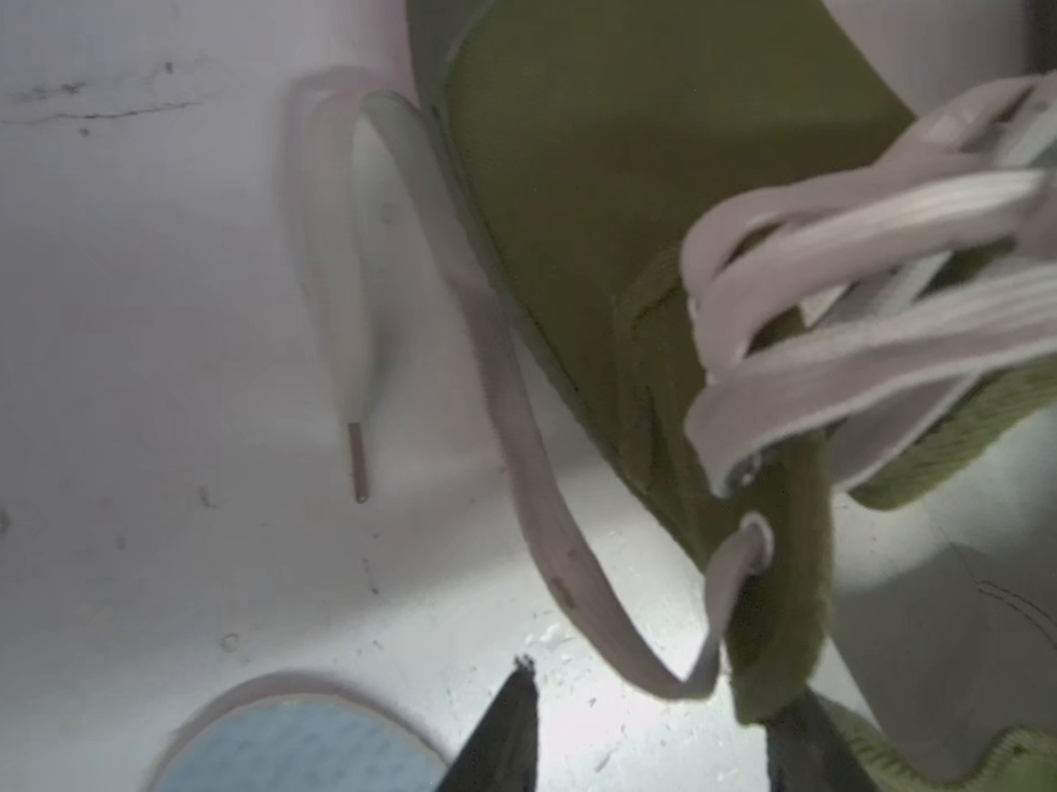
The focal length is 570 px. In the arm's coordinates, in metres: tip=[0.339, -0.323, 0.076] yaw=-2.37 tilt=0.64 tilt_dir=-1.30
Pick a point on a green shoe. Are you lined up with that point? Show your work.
Green shoe: pixel (719, 102)
Spot straight below the gripper: (539, 578)
Gap right in the picture ≈ 0.027 m
Gap up in the picture ≈ 0.101 m
Picture right, in the arm's axes = (cos(yaw), sin(yaw)) = (cos(-2.37), sin(-2.37)) = (-0.717, -0.697)
Picture up, in the arm's axes = (-sin(yaw), cos(yaw)) = (0.697, -0.717)
Move = gap right × picture right + gap up × picture up = 0.027 × (-0.717, -0.697) + 0.101 × (0.697, -0.717) = (0.051, -0.091) m
Target = tip + move = (0.339, -0.323) + (0.051, -0.091) = (0.390, -0.414) m
Distance to move = √(0.051² + (-0.091)²) = 0.104 m
Lined up (within 0.02 m)? 0.104 ≥ 0.02, so no
